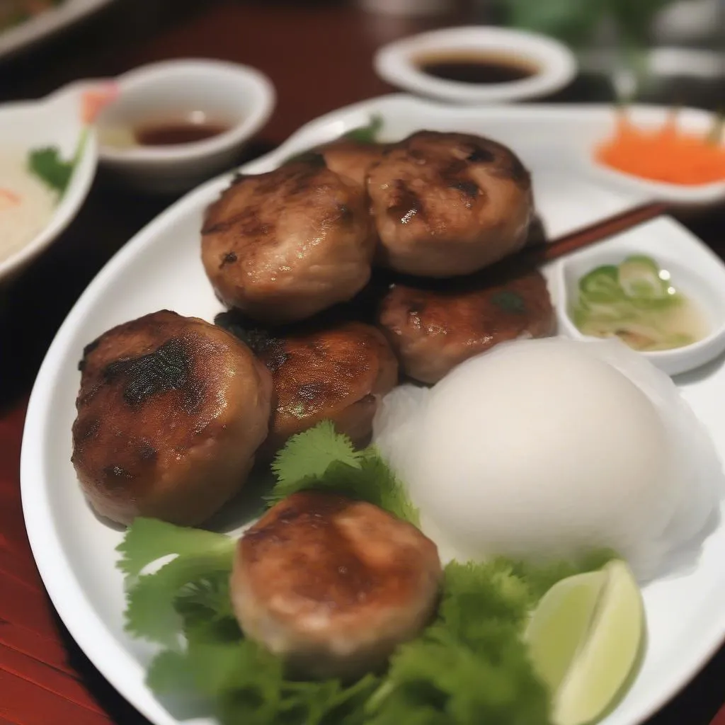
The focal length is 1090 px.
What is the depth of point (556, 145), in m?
0.394
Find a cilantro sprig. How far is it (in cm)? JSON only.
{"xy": [338, 471], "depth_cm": 26.5}
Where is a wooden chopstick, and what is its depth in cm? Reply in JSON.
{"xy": [597, 232], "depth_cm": 35.9}
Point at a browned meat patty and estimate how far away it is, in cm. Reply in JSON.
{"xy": [168, 419], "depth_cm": 26.9}
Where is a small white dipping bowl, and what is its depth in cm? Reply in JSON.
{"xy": [477, 45], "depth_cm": 50.4}
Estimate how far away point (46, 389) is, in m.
0.297
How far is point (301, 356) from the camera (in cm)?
29.4
